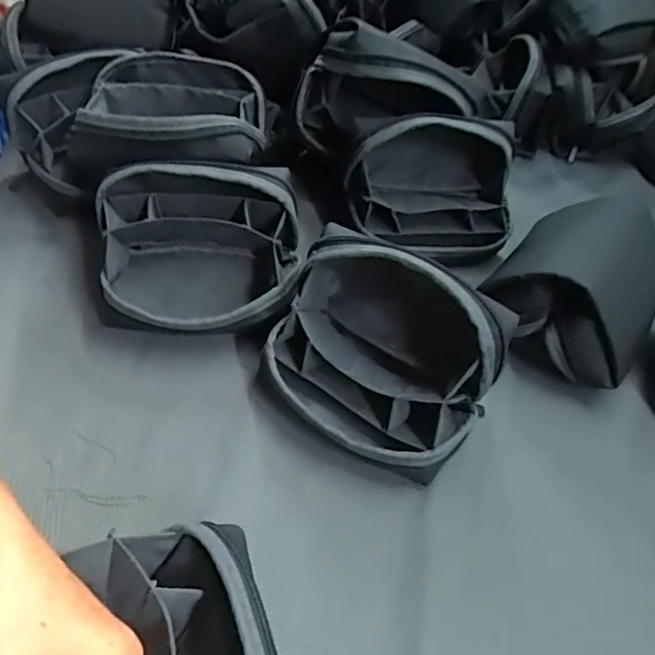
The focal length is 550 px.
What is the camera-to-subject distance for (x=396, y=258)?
0.367 m

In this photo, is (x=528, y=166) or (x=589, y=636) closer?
(x=589, y=636)

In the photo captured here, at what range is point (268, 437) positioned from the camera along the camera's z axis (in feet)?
1.396

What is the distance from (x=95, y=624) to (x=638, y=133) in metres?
0.809

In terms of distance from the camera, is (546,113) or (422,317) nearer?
(422,317)

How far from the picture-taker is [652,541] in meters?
0.388

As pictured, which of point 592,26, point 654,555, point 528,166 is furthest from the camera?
point 528,166

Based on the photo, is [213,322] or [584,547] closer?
[584,547]

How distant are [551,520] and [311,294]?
24.2 cm

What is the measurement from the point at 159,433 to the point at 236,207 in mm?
206

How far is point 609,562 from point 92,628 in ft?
1.088

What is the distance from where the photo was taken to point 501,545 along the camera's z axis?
1.240 feet

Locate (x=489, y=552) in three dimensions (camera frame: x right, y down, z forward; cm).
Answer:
(11.1, 15.4, 37.4)

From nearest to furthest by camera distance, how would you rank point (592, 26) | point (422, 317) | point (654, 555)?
1. point (654, 555)
2. point (422, 317)
3. point (592, 26)

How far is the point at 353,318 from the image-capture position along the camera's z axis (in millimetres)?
450

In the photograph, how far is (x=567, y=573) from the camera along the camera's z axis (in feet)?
1.209

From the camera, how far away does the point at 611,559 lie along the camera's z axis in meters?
0.376

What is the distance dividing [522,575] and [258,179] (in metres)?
0.363

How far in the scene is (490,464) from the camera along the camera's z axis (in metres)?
0.418

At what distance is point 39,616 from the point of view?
20.0cm

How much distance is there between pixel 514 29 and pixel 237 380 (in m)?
0.661

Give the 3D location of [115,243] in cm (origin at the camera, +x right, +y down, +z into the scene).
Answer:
(-18.1, -7.2, 46.8)

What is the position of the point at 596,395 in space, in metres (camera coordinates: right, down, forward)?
(0.230, 0.058, 0.469)
